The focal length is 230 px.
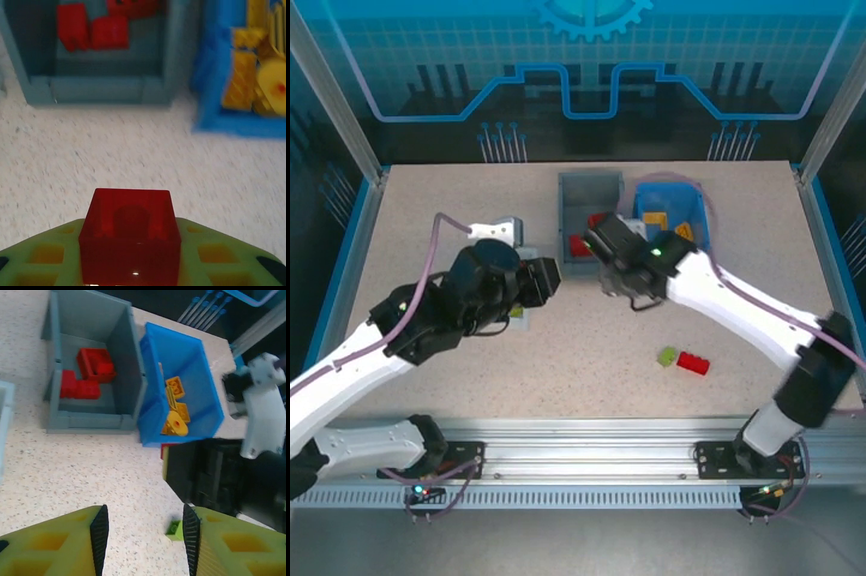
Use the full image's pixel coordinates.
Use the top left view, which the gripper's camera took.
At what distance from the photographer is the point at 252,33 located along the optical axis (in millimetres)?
263

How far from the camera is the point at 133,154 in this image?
0.924 feet

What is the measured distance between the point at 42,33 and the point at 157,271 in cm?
26.1

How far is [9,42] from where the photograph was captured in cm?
19.4

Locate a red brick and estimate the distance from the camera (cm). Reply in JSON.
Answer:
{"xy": [130, 229], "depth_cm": 8.2}

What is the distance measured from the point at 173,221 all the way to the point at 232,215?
0.736 feet

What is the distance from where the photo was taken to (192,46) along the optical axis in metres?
0.295

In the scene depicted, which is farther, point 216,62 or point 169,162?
point 169,162

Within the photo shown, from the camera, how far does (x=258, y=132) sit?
0.785 ft

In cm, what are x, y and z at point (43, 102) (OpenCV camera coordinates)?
(-10.5, -4.3, 23.9)

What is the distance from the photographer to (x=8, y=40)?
7.59 inches

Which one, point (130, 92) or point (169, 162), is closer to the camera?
point (130, 92)

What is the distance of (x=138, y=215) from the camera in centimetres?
8.6

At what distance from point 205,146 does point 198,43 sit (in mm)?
129

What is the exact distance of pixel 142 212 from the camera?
3.41 inches

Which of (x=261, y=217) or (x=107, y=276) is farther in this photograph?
(x=261, y=217)

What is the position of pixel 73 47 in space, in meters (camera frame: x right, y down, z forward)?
(-0.086, -0.117, 0.281)

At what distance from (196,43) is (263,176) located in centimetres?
18.0
